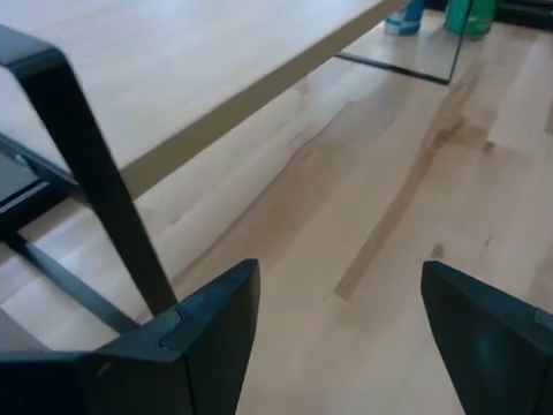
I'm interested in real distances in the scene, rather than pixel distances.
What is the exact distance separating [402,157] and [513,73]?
0.228 metres

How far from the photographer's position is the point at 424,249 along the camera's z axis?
257 mm

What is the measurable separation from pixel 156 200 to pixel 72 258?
0.073 meters

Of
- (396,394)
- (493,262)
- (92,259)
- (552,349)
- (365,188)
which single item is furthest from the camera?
(365,188)

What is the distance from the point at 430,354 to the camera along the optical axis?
0.205 metres

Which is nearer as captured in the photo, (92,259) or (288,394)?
(288,394)

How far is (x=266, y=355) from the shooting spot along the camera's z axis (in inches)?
8.44

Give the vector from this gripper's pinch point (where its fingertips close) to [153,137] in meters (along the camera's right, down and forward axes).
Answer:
(-0.056, -0.041, 0.007)

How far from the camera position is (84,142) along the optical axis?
9.0 centimetres

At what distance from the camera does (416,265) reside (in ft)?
0.815

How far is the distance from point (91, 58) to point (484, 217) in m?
0.270

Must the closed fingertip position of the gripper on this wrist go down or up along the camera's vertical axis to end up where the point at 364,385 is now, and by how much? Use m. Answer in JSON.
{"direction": "down", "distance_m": 0.076}

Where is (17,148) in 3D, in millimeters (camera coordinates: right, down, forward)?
(-75, -17, 114)

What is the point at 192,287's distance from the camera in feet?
0.821

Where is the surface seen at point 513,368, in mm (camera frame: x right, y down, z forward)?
(42, 29, 63)

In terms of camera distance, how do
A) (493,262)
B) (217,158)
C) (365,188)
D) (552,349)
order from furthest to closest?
1. (217,158)
2. (365,188)
3. (493,262)
4. (552,349)

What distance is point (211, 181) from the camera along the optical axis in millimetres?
324

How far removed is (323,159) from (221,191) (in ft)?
0.310

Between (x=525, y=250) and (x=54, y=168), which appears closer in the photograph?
(x=54, y=168)

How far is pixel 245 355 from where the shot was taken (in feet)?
0.300

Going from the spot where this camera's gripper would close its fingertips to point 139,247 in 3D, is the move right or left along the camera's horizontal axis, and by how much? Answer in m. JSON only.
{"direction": "left", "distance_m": 0.060}

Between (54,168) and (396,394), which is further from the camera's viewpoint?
(396,394)

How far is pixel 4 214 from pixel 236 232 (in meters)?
0.171

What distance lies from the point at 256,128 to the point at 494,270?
0.247 m

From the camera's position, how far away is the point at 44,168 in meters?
0.109

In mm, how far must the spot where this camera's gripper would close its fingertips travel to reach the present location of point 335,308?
132

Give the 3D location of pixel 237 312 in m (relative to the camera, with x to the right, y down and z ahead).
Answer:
(-0.008, 0.023, 0.083)
